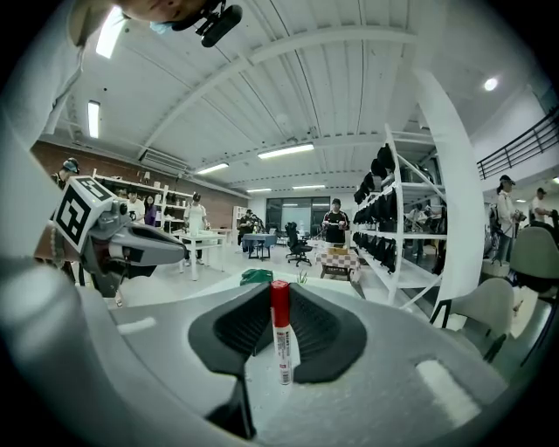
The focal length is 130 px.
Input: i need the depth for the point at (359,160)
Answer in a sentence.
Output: Measured from the camera, the point at (359,160) is 9.9 ft away.
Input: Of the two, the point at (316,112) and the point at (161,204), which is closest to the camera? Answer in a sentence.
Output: Of the point at (316,112) and the point at (161,204), the camera is closer to the point at (316,112).
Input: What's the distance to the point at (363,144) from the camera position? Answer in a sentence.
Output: In this image, the depth of the point at (363,144) is roughly 6.9 ft.
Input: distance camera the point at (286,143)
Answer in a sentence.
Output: The range from the camera to the point at (286,143) is 8.7 ft.
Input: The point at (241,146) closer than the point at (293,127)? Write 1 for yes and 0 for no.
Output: 0
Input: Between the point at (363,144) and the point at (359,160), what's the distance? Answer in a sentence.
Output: The segment joining the point at (363,144) and the point at (359,160) has a length of 3.4 ft.
